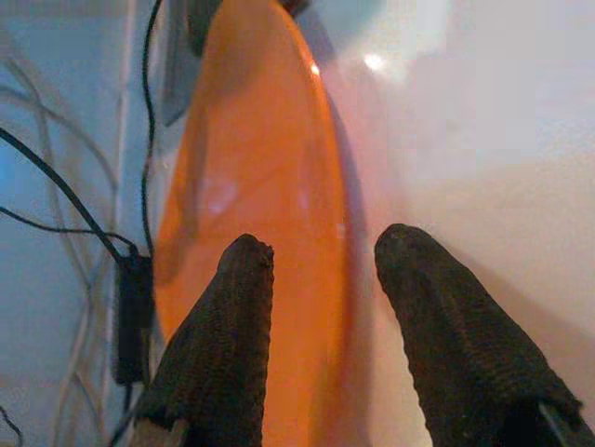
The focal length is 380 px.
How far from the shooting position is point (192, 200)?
27.0cm

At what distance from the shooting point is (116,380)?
1.271 feet

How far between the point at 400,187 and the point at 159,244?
9.75 inches

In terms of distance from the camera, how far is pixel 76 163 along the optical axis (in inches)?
15.98

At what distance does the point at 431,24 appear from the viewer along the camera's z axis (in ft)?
0.341

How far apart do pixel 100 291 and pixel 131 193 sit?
0.115m

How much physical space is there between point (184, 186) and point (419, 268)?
232 mm

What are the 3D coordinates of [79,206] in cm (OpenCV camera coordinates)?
(-21.1, -2.2, 35.3)

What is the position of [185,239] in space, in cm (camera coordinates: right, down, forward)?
(-8.6, 0.8, 27.9)

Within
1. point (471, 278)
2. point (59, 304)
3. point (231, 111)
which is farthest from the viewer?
point (59, 304)

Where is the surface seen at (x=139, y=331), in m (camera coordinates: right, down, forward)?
(-0.168, 0.106, 0.388)

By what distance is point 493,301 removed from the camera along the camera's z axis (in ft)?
0.235

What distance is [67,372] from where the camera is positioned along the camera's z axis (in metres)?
0.410

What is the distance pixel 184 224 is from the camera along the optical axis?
0.923 ft

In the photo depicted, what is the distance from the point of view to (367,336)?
0.111m

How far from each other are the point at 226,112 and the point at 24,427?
16.25 inches

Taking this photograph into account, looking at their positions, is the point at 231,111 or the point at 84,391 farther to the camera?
the point at 84,391

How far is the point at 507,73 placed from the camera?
0.087 m

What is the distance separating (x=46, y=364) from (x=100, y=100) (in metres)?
0.296

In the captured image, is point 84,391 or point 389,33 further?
point 84,391

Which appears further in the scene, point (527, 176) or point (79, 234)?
point (79, 234)

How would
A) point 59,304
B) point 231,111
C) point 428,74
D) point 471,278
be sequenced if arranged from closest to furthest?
point 471,278 < point 428,74 < point 231,111 < point 59,304

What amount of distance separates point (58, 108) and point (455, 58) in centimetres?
43.3
